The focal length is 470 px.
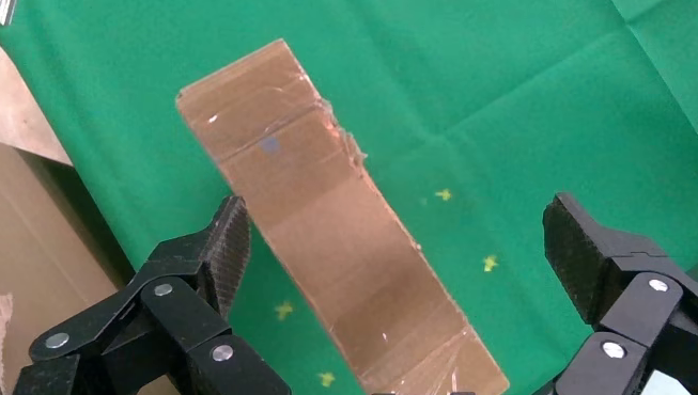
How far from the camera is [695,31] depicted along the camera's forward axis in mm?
508

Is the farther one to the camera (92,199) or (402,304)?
(92,199)

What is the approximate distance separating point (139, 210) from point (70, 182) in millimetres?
66

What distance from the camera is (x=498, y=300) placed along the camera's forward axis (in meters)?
0.461

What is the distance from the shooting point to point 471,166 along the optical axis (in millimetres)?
458

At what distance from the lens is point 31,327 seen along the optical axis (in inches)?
10.24

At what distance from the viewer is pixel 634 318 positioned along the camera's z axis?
92 mm

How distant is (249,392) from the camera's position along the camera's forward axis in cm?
8.0

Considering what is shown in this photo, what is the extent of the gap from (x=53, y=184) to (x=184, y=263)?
338 mm

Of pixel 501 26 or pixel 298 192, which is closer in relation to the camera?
pixel 298 192

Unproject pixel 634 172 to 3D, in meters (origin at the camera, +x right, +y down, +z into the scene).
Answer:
(0.310, -0.027, 0.490)

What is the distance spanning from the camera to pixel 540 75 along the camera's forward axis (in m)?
0.474

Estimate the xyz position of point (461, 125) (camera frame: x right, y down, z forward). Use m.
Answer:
(0.112, -0.072, 0.457)

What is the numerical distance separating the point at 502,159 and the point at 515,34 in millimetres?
131

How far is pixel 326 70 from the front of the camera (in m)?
0.433

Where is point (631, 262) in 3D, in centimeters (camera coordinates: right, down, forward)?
(7.0, 1.6, 11.3)

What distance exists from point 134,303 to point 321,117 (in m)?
0.114

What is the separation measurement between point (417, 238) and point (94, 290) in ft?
0.896

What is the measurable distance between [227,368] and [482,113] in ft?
1.389

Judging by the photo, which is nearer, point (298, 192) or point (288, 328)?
point (298, 192)

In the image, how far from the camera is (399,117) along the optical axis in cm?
44.5
